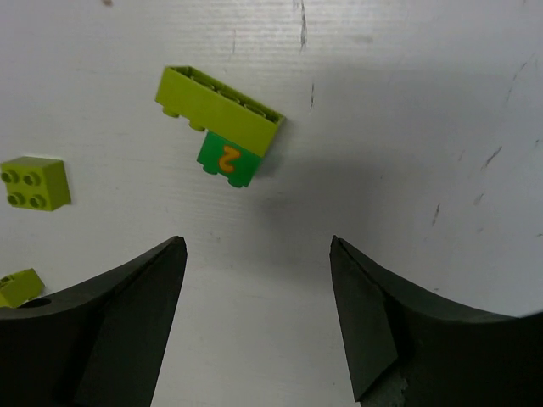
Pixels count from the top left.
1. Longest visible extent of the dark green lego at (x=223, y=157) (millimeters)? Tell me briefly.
close to 31mm
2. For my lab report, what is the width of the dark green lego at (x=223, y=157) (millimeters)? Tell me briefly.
Looks like 18mm.
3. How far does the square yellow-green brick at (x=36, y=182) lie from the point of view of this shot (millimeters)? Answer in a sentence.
It's roughly 215mm from the lens.
